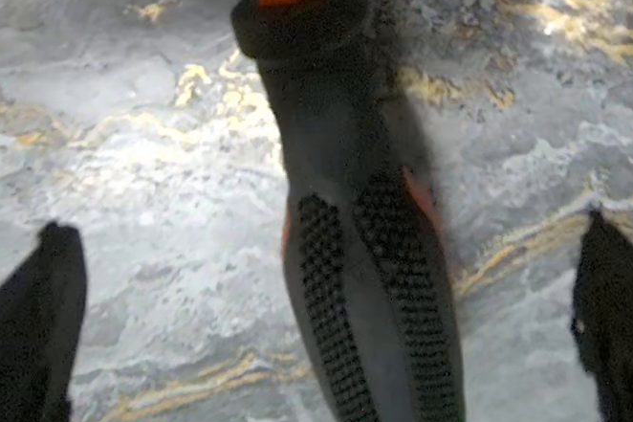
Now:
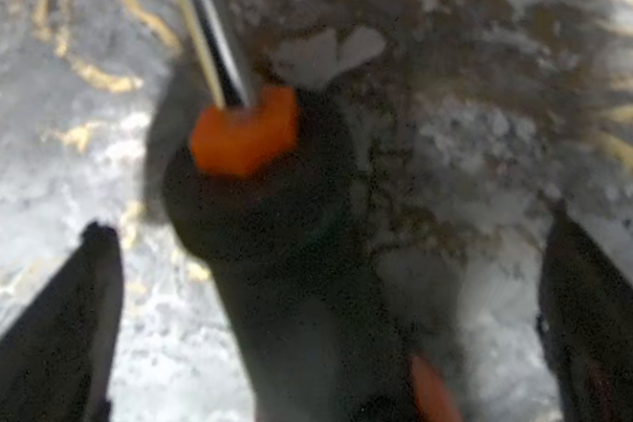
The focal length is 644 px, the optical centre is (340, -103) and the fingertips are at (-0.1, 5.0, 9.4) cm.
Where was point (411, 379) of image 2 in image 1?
[404, 179]
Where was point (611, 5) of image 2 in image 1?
out of view
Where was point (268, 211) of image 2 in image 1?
[311, 18]
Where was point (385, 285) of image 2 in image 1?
[385, 125]
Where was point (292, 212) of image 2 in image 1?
[327, 24]
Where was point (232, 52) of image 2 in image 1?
out of view
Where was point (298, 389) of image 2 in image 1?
[325, 161]
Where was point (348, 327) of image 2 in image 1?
[361, 118]
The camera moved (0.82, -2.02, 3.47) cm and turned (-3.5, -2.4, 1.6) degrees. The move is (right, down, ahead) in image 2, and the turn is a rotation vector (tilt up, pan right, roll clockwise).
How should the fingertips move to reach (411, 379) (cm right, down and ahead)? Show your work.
Same point in image 1: (404, 179)
Lens distortion: small
With the camera's turn undone = (404, 179) rotated by (3.5, 2.4, -1.6) degrees = (437, 132)
Shift in y = 132 - 379 = -247 px
Pixels from centre = 132 - (-103) = 235 px
Depth = (focal length * move down - pixels from centre * move ahead) / shift = (644 * (-2.02) - 235 * 3.47) / (-247) = (-1300.88 - 815.45) / (-247) = -2116.33 / (-247) = 8.6 cm
Right of the camera: about 1.0 cm
Down from the camera: about 6.0 cm
Offset = (right, down, depth) - fingertips = (1.0, 6.0, 8.6) - (-0.1, 5.0, 9.4) = (1.1, 1.0, -0.8) cm
Between the fingers? yes
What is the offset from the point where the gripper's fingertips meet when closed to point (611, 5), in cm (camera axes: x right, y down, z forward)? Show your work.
Same point in image 1: out of view, so can't triangulate
Depth: about 8.4 cm
Right of the camera = (x - centre x) * depth / focal length = (611 - 340) * 8.4 / 644 = 3.5 cm
Down from the camera = (y - centre y) * depth / focal length = (5 - (-103)) * 8.4 / 644 = 1.4 cm
Offset = (right, down, depth) - fingertips = (3.5, 1.4, 8.4) - (-0.1, 5.0, 9.4) = (3.6, -3.6, -1.0) cm
Between the fingers? no
